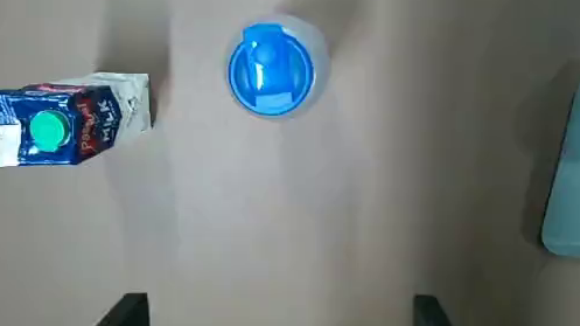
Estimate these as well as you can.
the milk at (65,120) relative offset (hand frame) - 21.5 cm left / 4.9 cm up / 25.7 cm forward.
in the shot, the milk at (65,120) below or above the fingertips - Above.
